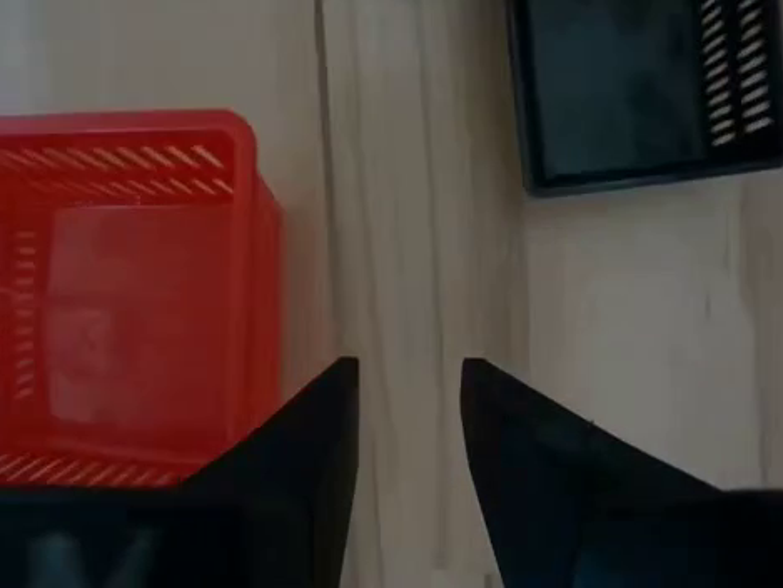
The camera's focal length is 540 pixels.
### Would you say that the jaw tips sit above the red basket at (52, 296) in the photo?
no

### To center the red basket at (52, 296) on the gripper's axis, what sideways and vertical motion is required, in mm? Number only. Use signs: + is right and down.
[-200, 56]

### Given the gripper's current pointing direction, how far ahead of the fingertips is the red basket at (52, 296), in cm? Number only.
20.2

